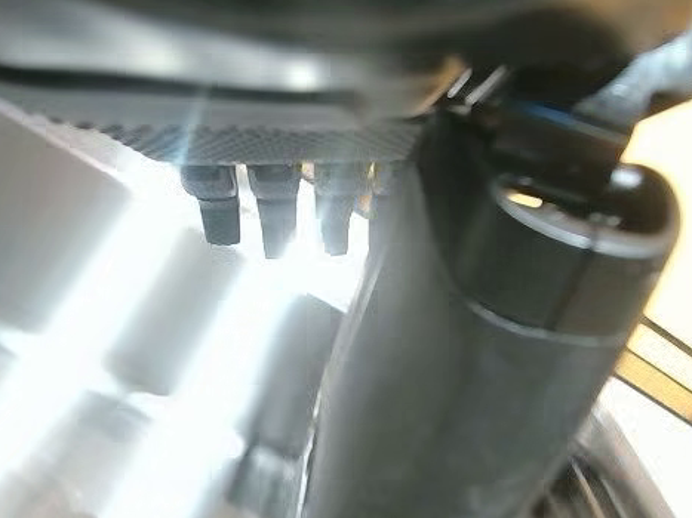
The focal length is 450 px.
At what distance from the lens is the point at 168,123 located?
69 millimetres

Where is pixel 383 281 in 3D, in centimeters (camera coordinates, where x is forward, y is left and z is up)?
(6.5, -0.5, -0.4)

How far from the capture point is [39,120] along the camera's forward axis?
29.2 centimetres

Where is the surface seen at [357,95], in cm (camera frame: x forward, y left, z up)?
(6.1, -0.1, 2.1)

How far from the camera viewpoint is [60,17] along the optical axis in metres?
0.049

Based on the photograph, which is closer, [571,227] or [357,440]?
[571,227]

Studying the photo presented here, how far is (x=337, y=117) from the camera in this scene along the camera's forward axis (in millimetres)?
67

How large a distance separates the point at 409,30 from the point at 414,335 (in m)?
0.037

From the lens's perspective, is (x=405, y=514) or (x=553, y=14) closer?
(x=553, y=14)

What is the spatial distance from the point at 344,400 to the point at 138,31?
5.9 cm

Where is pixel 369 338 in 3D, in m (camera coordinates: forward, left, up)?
(0.068, -0.003, -0.012)

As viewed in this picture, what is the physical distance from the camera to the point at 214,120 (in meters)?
0.068

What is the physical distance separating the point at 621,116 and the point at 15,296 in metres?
0.437

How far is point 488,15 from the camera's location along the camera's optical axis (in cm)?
4.9

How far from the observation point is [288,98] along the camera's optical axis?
0.063m

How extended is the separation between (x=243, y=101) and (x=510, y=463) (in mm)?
62

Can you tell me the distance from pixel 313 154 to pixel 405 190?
3.0 centimetres

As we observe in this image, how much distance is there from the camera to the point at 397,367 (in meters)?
0.064

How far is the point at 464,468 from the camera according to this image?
0.211 feet
